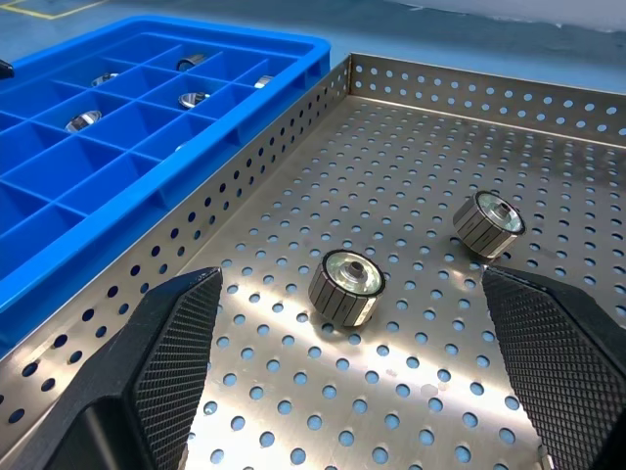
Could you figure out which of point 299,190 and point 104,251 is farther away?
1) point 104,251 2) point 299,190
2) point 299,190
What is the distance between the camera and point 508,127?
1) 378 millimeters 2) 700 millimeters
1) 378 millimeters
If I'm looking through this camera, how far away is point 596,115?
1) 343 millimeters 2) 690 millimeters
1) 343 millimeters
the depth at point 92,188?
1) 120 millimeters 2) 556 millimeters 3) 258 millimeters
3) 258 millimeters
